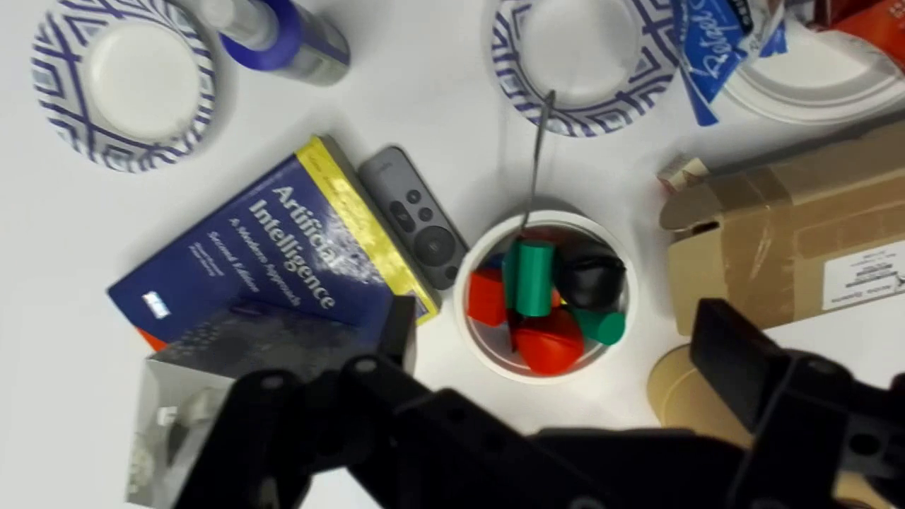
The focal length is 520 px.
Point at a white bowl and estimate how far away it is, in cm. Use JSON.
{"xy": [485, 338], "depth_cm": 46.5}
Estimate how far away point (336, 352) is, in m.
0.411
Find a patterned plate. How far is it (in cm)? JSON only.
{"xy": [585, 121], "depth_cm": 42.8}
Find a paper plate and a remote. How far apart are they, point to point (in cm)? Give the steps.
Paper plate: pixel (121, 57), depth ~ 45.5 cm
Remote: pixel (387, 174), depth ~ 46.9 cm
Difference in the image plane ~ 25.2 cm
Depth difference = 46.9 - 45.5 = 1.4 cm
Distance = sqrt(difference in the image plane**2 + depth difference**2) = sqrt(25.2**2 + 1.4**2) = 25.2 cm
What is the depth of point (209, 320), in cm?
40.4
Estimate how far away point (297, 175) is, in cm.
43.5
